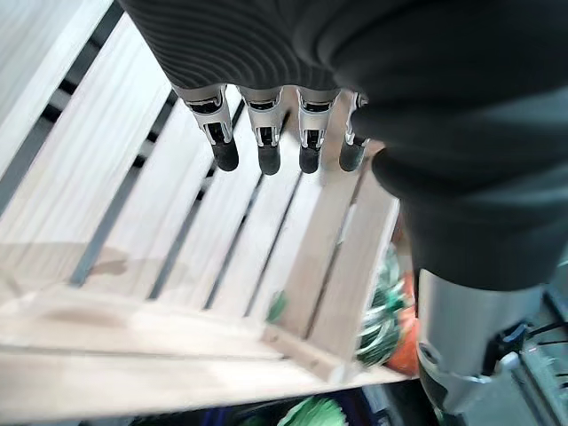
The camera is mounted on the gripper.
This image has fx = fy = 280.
Checking: how far is pixel [466, 122] from my camera right now (cm)? Return JSON.

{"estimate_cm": 5.1}

Let me know the depth of pixel [374, 343]. Measure in cm. Return JSON.

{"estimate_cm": 45.8}

I'd like to know the distance between pixel [7, 111] and pixel [466, 122]. Measure in cm. Return JSON.

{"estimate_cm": 31.3}

how far away is pixel [79, 49] from the camera in this shot
Measure in cm. Return JSON.

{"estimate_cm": 24.3}

